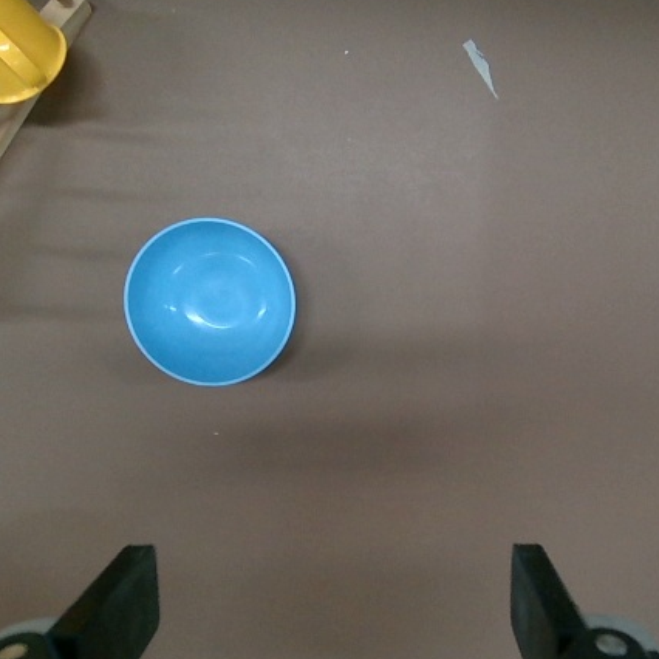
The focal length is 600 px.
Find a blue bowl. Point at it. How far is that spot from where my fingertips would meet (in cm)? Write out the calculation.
Where the fingertips would meet: pixel (337, 556), depth: about 16.4 cm
Blue bowl: pixel (209, 288), depth: about 51.5 cm
Forward = object depth - fingertip depth = 51.5 - 16.4 = 35.1 cm
Right of the fingertips: about -13.1 cm
Down from the fingertips: about -9.8 cm
Distance = sqrt(forward^2 + right^2 + down^2) = sqrt(35.1^2 + (-13.1)^2 + (-9.8)^2) = 38.7 cm
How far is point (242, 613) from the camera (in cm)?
56.9
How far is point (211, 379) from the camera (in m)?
0.496
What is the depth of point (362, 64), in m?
0.507
